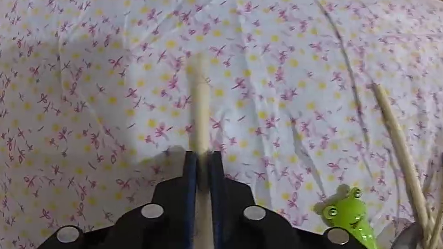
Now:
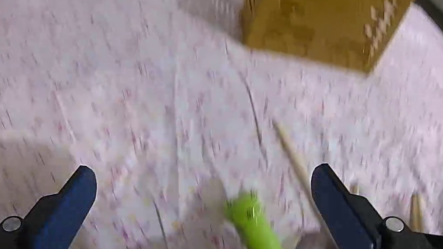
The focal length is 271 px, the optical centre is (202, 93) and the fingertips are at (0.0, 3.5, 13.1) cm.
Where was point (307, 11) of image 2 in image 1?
out of view
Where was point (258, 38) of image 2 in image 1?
out of view
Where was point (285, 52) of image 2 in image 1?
out of view
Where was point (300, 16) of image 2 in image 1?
out of view
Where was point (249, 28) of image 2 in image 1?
out of view
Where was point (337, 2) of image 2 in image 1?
out of view
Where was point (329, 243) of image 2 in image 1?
[417, 232]
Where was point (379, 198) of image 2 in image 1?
out of view
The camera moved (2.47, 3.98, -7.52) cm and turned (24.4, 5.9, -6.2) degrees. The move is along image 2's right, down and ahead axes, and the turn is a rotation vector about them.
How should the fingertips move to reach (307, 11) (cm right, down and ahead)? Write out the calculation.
Match in image 1: out of view, so can't triangulate
Depth: about 22.2 cm
Right of the camera: about 9.4 cm
Down from the camera: about -7.4 cm
From the fingertips = (right, down, depth) - fingertips = (9.4, -7.4, 22.2) - (0.0, 3.5, 13.1) = (9.4, -10.9, 9.1) cm
Is that point where the fingertips would close? no
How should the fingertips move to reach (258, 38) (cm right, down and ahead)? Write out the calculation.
Match in image 1: out of view, so can't triangulate
Depth: about 25.1 cm
Right of the camera: about 5.4 cm
Down from the camera: about -5.3 cm
From the fingertips = (right, down, depth) - fingertips = (5.4, -5.3, 25.1) - (0.0, 3.5, 13.1) = (5.4, -8.8, 12.0) cm
Is that point where the fingertips would close? no
